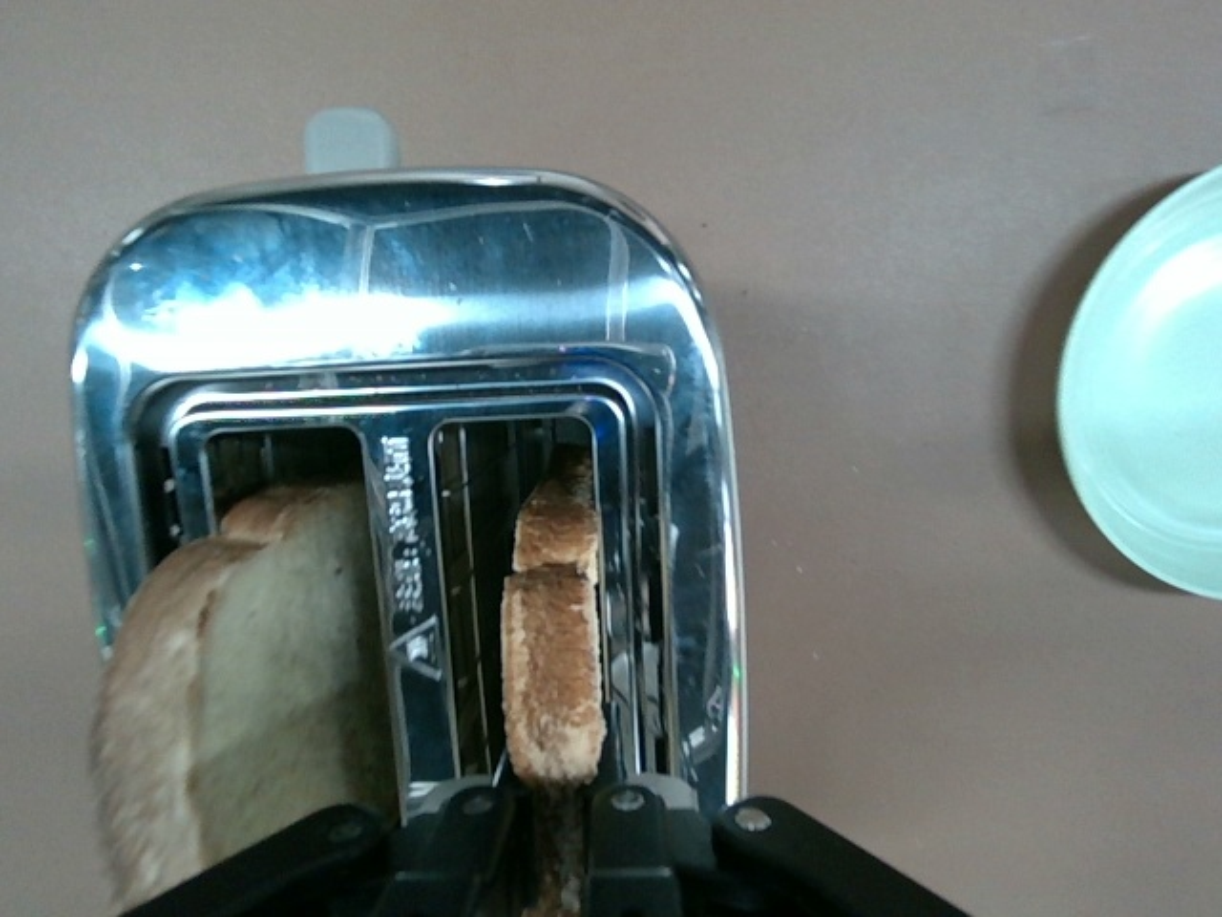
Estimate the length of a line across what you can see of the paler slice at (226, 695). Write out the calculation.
True size ~ 6.3 cm
Edge pixels: (97, 710), (383, 678)
Apparent size = sqrt((383 - 97)**2 + (710 - 678)**2) = 288 px
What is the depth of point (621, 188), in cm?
33.0
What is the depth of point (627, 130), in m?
0.326
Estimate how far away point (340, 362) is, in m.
0.159
